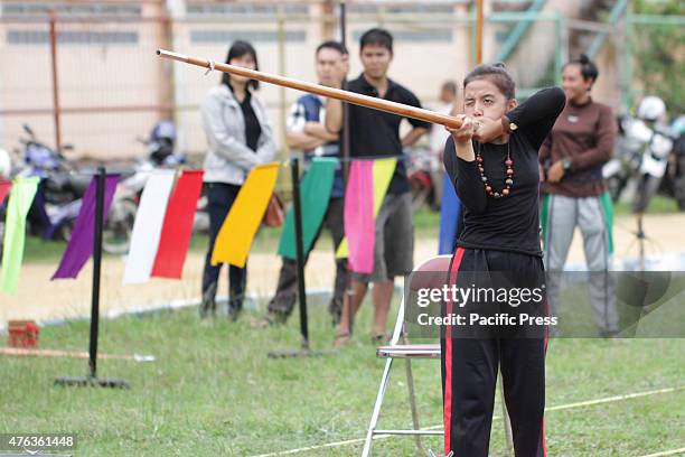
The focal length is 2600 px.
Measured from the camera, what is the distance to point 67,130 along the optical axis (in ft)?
104

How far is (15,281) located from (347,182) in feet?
10.1

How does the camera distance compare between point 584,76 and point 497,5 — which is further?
point 497,5

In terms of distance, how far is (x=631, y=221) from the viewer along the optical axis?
3247cm

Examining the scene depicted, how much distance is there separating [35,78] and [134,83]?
1.49 metres

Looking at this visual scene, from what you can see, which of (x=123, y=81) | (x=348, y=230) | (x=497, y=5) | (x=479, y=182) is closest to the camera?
(x=479, y=182)

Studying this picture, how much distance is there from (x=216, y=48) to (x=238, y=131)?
546 inches

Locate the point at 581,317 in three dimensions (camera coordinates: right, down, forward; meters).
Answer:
(1.73, 0.65, 18.84)

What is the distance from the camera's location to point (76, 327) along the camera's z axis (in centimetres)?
1823

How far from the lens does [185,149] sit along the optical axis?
3297 centimetres

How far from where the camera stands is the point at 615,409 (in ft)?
43.7

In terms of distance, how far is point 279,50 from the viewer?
103 ft

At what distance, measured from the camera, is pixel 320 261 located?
2584cm

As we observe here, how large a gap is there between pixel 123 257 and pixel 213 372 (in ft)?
36.0

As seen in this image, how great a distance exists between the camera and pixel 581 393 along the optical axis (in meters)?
14.1

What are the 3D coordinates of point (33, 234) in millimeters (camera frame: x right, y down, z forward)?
(-3426, 68, 28766)

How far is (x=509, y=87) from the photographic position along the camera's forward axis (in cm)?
957

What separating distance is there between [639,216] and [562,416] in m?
9.93

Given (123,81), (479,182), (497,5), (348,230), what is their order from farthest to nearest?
1. (497,5)
2. (123,81)
3. (348,230)
4. (479,182)

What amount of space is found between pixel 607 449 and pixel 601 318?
627cm

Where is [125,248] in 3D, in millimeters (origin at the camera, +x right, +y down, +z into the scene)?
(-2293, 207, 27516)

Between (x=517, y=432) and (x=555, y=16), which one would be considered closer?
(x=517, y=432)

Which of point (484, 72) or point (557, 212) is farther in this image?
point (557, 212)
